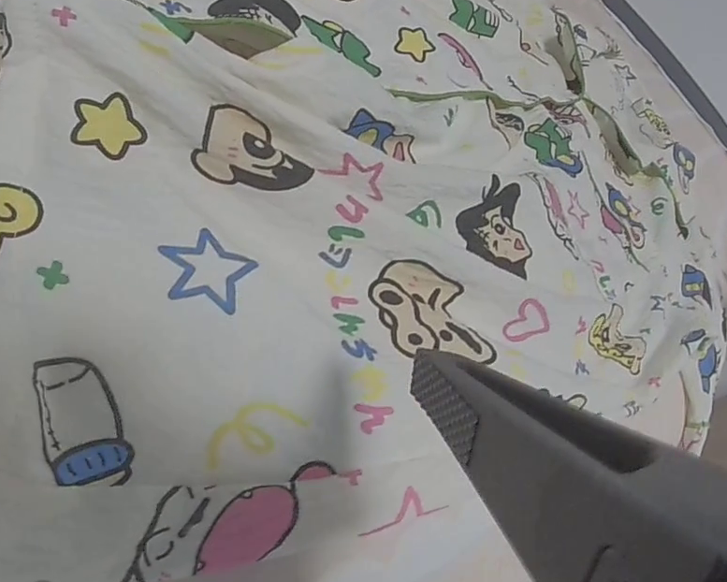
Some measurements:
The depth at the spot at pixel column 425, row 379 is eleven centimetres.
The range from the camera to the spot at pixel column 326, row 174 is eighteen centimetres.
As the crow flies, the spot at pixel column 326, row 174 to the spot at pixel column 105, row 174 is eight centimetres.
Along the camera's viewing axis, the spot at pixel column 62, row 534 is nine centimetres out.
Looking through the camera, the spot at pixel column 105, row 174 is about twelve centimetres away.
The straight-line distance between the spot at pixel column 178, row 324 and the spot at pixel column 33, row 103 is eight centimetres.
The distance between the lens and the spot at pixel column 103, row 228 is twelve centimetres.
